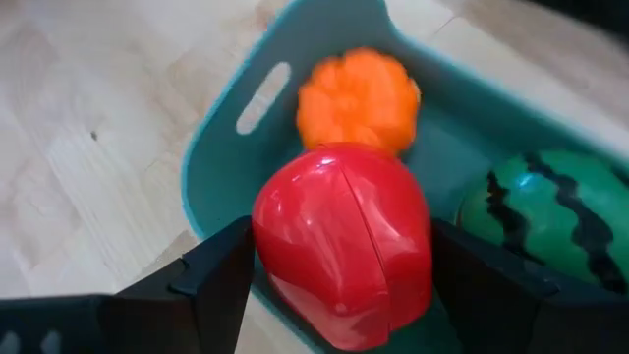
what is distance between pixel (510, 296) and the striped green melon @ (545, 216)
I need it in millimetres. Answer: 40 mm
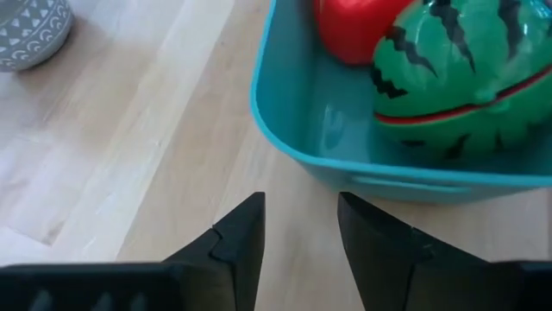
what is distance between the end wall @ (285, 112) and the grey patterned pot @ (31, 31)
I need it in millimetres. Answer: 218 mm
